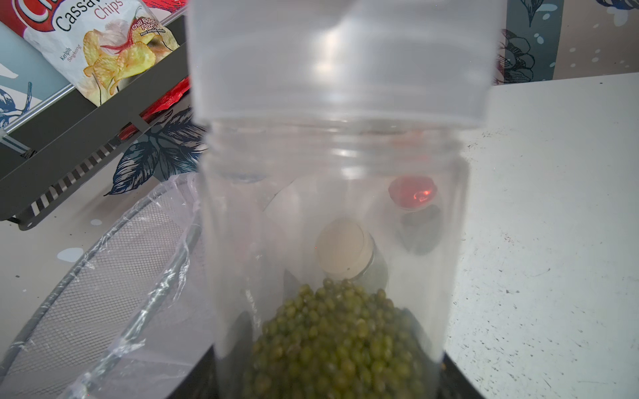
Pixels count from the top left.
Find the distance between the surface at (463, 286) and the camera.
Answer:
Estimated at 30.5 cm.
What's the length of the vector from the surface at (463, 286) to the surface at (159, 75)?
Answer:
~52.9 cm
Which has the lower depth value, the surface at (501, 106) or the surface at (159, 75)?
Answer:
The surface at (159, 75), by the look of it.
Is the separation between the surface at (81, 323) and the camera under 12 cm? Answer yes or no.
Answer:
no
What's the distance between the surface at (76, 227) and the surface at (501, 106)?
Answer:
Approximately 89.1 cm.
Pick the nearer of the surface at (76, 227) and the surface at (143, 21).
Answer:
The surface at (143, 21) is nearer.
I need to know if the surface at (520, 67) is closer than 20 cm to the camera. Answer yes or no.
Answer:
no
What's the distance between the surface at (81, 323) and the surface at (520, 67)?
Answer:
Approximately 89.6 cm.
